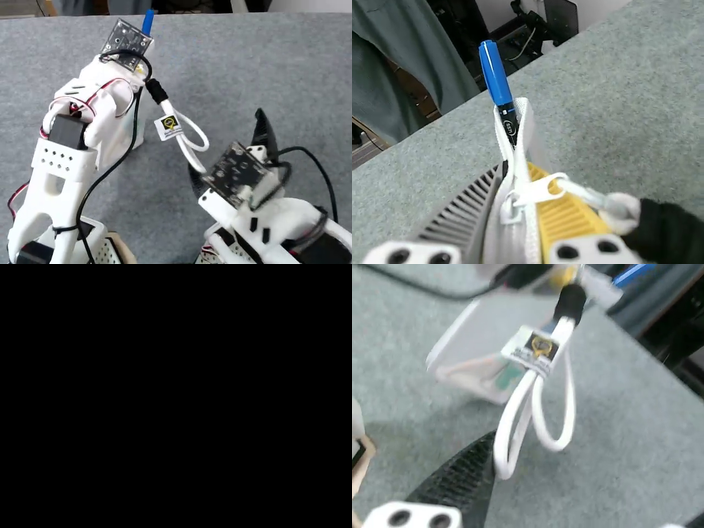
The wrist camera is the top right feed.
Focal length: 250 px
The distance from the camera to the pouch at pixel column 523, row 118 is 14 centimeters.
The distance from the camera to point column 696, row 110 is 35 centimeters.
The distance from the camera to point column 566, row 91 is 43 centimeters.
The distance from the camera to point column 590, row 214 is 9 centimeters.
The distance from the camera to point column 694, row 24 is 44 centimeters.
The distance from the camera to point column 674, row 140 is 33 centimeters.
